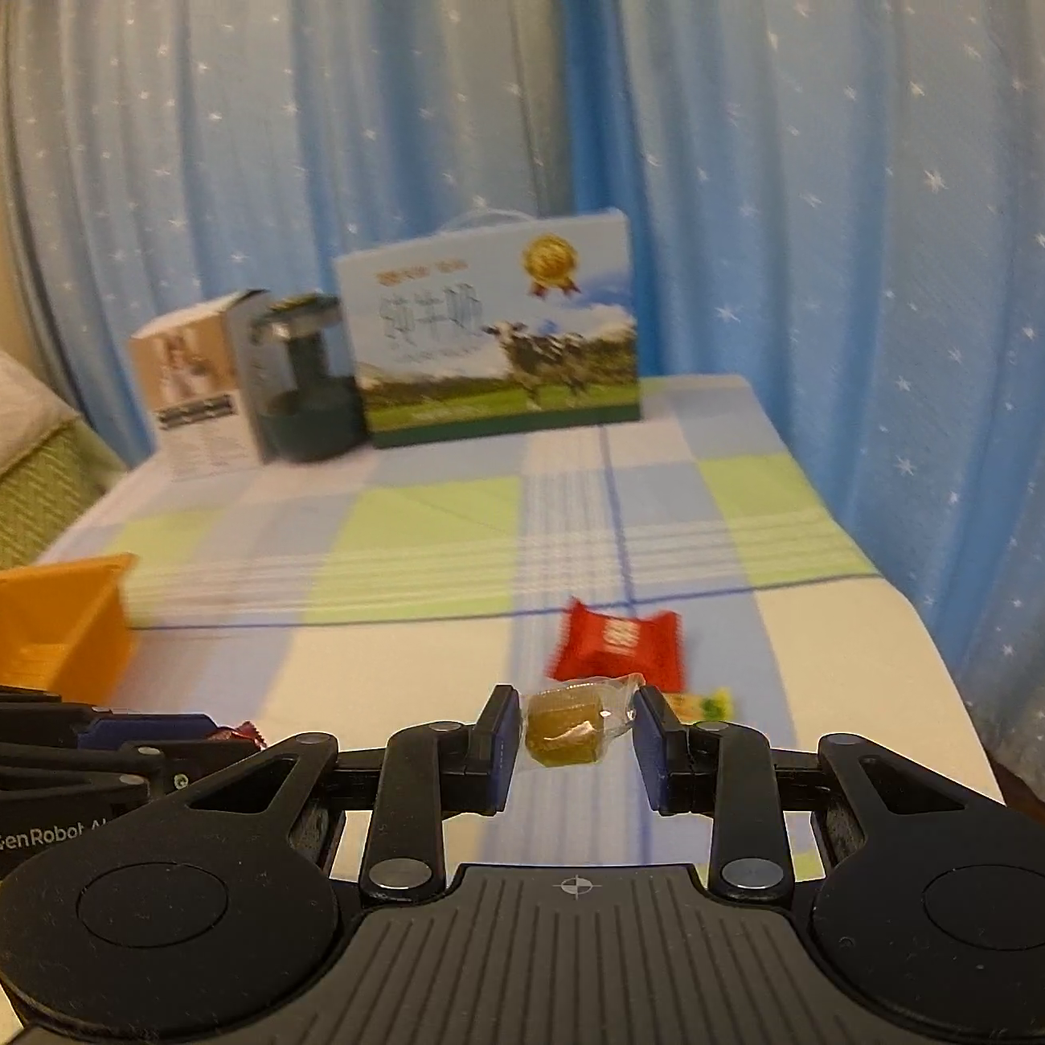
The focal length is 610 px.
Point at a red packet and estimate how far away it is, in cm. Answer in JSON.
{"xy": [610, 647], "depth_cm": 30.6}
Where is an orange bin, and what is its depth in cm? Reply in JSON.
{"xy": [75, 651], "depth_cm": 28.3}
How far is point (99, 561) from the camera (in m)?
0.352
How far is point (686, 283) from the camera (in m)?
0.660
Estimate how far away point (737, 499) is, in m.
0.448
